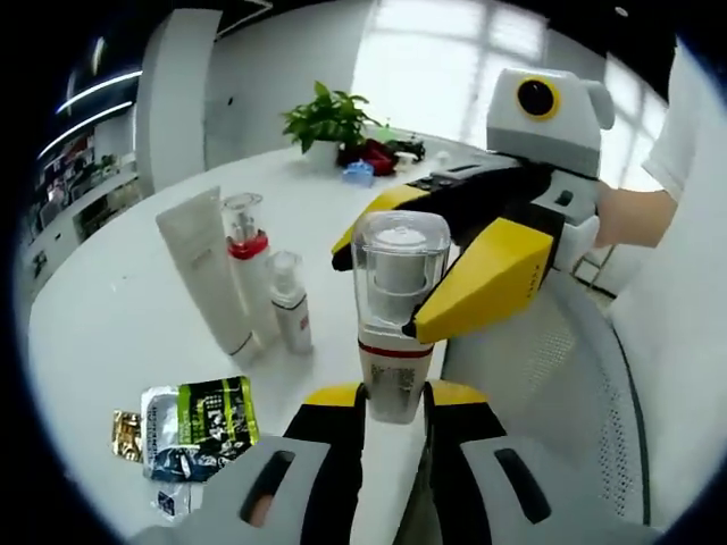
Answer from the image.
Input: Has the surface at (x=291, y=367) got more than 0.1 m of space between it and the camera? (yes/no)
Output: yes
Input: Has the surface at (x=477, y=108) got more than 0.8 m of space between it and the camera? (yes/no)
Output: yes
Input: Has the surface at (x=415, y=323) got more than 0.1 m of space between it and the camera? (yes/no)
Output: no
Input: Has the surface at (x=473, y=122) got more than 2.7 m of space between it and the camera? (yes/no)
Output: no
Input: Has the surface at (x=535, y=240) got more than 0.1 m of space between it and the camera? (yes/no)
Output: no
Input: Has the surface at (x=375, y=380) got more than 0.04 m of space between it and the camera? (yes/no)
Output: yes
